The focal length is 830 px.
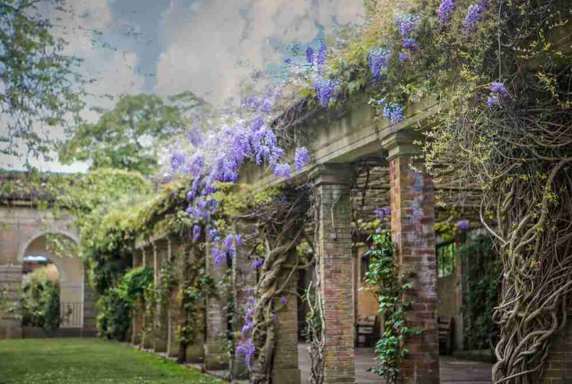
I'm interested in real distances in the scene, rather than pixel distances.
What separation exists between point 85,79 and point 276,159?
3.01m

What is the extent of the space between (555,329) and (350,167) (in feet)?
15.6

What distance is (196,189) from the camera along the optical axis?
15.2 metres

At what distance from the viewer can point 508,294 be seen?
282 inches

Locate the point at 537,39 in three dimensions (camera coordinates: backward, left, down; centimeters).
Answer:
(-668, -202, -122)

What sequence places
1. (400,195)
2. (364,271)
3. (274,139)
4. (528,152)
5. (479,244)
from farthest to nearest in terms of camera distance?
(364,271) > (479,244) > (274,139) > (400,195) > (528,152)

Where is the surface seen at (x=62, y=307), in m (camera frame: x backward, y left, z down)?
(-33.87, 9.09, 4.72)

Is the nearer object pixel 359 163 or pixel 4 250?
pixel 359 163

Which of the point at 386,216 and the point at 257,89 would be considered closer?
the point at 257,89

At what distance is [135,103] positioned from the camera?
38.0 metres

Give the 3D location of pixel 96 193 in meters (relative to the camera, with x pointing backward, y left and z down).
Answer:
(-29.27, 6.68, 0.05)

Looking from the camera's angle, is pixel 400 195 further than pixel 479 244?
No

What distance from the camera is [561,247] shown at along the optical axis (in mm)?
6994

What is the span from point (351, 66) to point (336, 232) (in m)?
2.71

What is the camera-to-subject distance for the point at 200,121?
1428cm

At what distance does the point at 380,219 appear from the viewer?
53.3ft

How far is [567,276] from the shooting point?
6.94 meters

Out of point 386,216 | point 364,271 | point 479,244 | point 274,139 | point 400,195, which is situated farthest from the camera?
point 364,271

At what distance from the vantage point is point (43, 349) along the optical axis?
78.6ft

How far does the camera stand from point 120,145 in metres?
37.2

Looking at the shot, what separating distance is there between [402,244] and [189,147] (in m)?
7.03

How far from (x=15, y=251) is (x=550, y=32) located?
90.4 ft

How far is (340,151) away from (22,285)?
27.0 m
